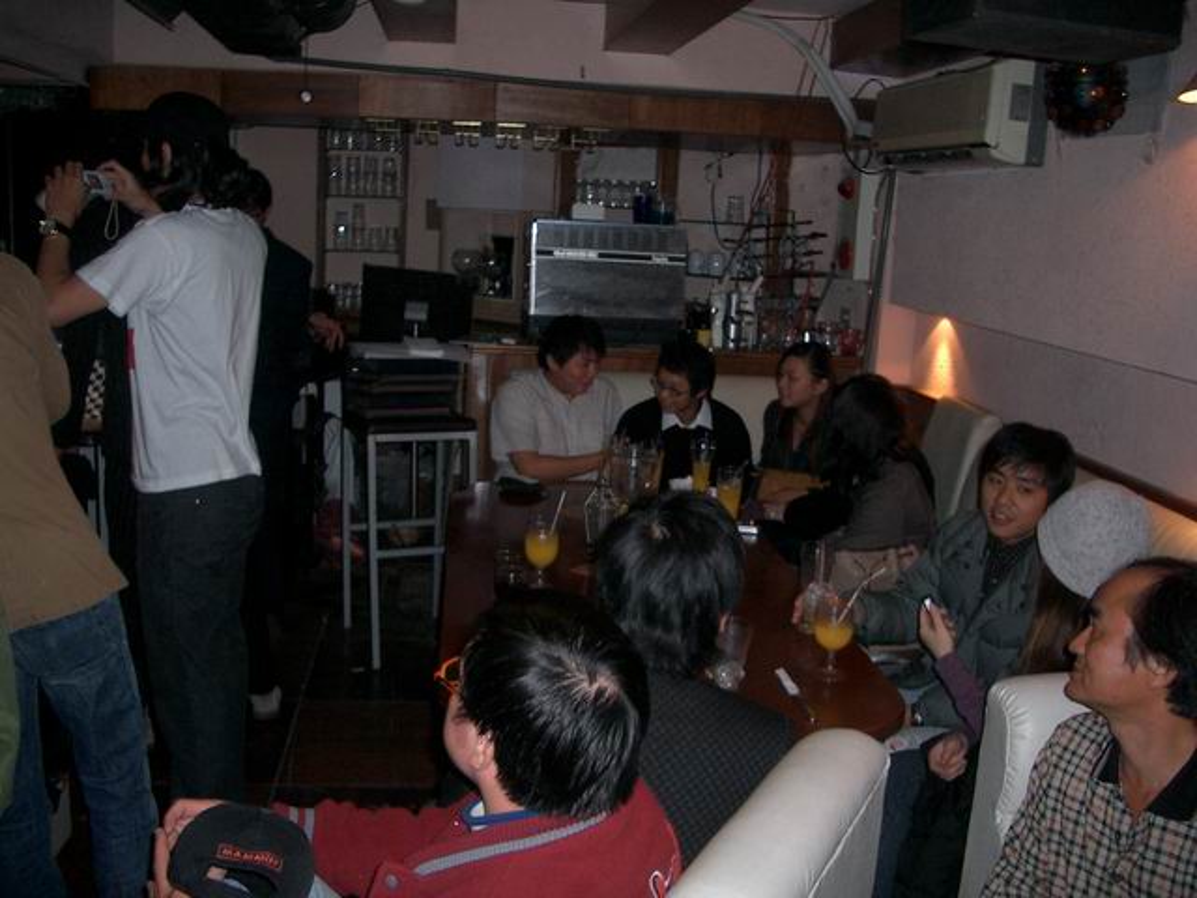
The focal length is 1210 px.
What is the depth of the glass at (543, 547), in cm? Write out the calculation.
Endpoints: (540, 515), (539, 587)
Actual size ≈ 15.8 cm
Size in pixels = √((540 - 539)² + (587 - 515)²) = 72 px
Distance from the camera = focal length × actual size / size in pixels = 1210 × 15.8 / 72 = 265.5 cm
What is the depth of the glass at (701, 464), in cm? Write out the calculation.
Endpoints: (704, 429), (702, 492)
Actual size ≈ 18.3 cm
Size in pixels = √((704 - 702)² + (492 - 429)²) = 63 px
Distance from the camera = focal length × actual size / size in pixels = 1210 × 18.3 / 63 = 351.5 cm
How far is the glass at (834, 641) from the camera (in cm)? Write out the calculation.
Endpoints: (845, 598), (825, 681)
Actual size ≈ 15.6 cm
Size in pixels = √((845 - 825)² + (681 - 598)²) = 85 px
Distance from the camera = focal length × actual size / size in pixels = 1210 × 15.6 / 85 = 222.1 cm
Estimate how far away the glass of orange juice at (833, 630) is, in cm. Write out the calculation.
Endpoints: (839, 596), (825, 680)
Actual size ≈ 15.7 cm
Size in pixels = √((839 - 825)² + (680 - 596)²) = 85 px
Distance from the camera = focal length × actual size / size in pixels = 1210 × 15.7 / 85 = 223.5 cm
